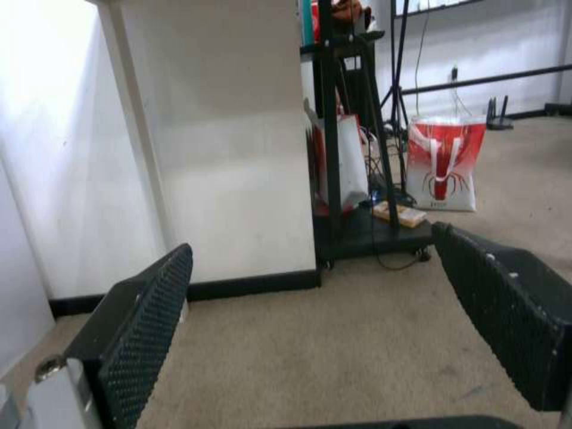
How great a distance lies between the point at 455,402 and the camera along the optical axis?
1.887 ft

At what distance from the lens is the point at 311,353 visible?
73.3 centimetres

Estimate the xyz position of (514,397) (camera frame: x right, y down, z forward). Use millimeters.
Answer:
(446, 260, 566)

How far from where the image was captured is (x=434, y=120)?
127.0 cm

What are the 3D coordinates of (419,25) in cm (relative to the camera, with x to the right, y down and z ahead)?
(118.9, -130.3, 257.2)

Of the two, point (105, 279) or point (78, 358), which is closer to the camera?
point (78, 358)

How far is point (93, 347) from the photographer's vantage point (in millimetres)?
68

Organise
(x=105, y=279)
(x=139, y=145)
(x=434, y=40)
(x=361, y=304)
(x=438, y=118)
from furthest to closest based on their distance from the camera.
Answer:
(x=434, y=40) → (x=438, y=118) → (x=105, y=279) → (x=361, y=304) → (x=139, y=145)

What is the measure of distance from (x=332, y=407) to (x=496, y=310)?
58.9 cm

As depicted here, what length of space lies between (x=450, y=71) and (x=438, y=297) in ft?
8.043

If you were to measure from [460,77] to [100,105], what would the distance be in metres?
2.949

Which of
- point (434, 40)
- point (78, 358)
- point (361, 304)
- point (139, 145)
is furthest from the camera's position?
point (434, 40)

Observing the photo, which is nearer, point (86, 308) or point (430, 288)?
point (430, 288)

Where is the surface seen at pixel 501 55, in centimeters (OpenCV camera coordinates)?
(196.3, -113.5, 262.8)

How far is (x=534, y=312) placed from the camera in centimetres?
7.0

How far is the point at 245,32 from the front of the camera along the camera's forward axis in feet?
2.495

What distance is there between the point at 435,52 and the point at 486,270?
308.7 cm

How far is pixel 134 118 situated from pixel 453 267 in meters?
0.784

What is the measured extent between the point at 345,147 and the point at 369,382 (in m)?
0.625

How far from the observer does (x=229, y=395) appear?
2.182 ft

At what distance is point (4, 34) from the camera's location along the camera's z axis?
767 mm

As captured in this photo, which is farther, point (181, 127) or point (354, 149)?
point (354, 149)

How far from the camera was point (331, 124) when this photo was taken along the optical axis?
3.073 feet
